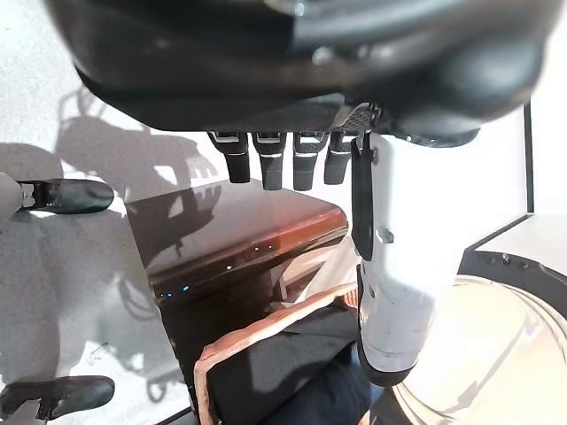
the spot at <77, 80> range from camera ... 50.8 centimeters
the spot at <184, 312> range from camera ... 30.9 centimeters
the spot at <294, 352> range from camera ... 33.2 centimeters
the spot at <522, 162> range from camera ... 146.5 centimeters
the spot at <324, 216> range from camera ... 39.7 centimeters
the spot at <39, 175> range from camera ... 49.0 centimeters
